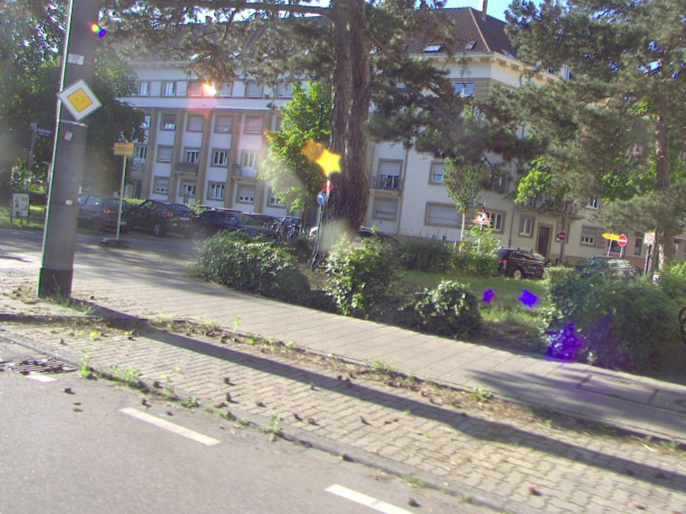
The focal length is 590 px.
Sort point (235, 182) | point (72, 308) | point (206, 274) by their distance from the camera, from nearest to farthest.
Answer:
point (72, 308)
point (206, 274)
point (235, 182)

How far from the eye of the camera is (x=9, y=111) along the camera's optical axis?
33.3 m

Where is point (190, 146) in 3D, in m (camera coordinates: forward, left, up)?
(60.18, 14.78, 10.47)

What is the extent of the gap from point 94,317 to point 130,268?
5.71 metres

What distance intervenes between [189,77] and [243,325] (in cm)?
1129

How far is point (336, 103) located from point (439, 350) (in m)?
7.73

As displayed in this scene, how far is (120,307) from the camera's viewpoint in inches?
341

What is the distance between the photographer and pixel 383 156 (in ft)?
159

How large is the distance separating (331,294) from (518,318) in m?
3.42

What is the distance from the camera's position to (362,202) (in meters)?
13.4

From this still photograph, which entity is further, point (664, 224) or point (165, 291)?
point (664, 224)

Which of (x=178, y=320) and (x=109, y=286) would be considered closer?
(x=178, y=320)

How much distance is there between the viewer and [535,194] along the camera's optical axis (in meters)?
40.2

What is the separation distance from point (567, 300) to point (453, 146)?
4.47 meters

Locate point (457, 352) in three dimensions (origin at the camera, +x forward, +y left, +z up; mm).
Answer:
(7388, -1447, -1166)

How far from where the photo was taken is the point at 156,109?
62.1m

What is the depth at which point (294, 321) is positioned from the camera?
8.65 metres

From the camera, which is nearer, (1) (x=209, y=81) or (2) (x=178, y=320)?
(2) (x=178, y=320)

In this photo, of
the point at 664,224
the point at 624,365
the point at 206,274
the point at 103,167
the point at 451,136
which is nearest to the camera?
the point at 624,365

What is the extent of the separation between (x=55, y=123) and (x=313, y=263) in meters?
21.3

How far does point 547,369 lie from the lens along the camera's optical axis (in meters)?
6.82

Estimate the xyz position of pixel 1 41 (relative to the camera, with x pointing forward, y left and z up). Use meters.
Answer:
(31.90, 17.16, 10.55)

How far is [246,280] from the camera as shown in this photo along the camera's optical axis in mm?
10736
